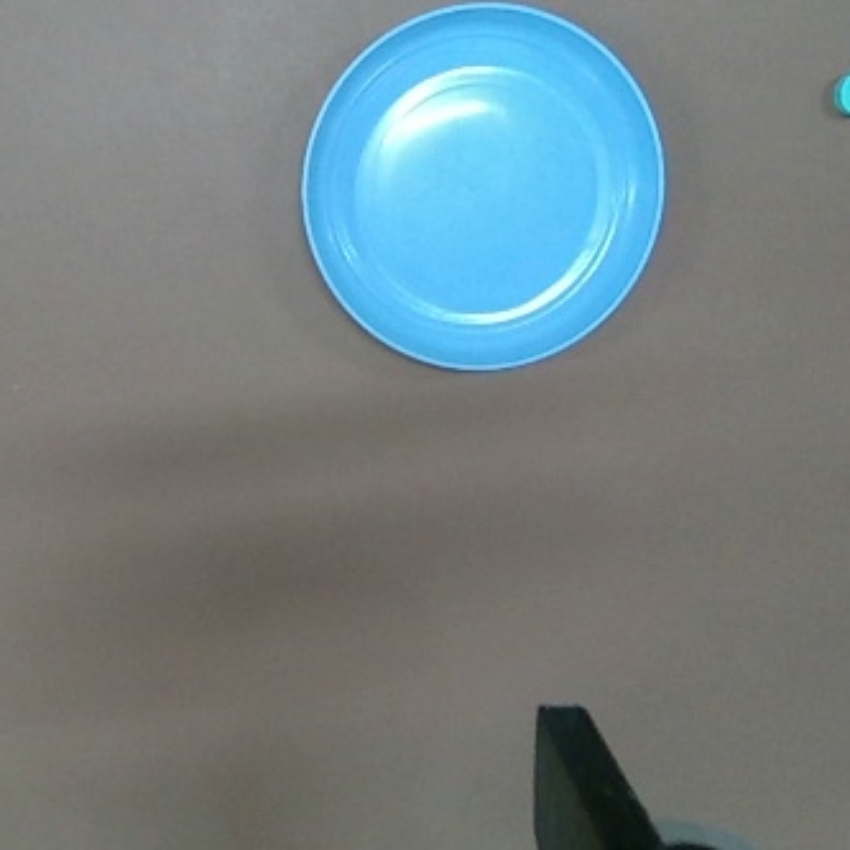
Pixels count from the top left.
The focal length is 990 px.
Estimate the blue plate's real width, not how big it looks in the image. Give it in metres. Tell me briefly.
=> Probably around 0.195 m.
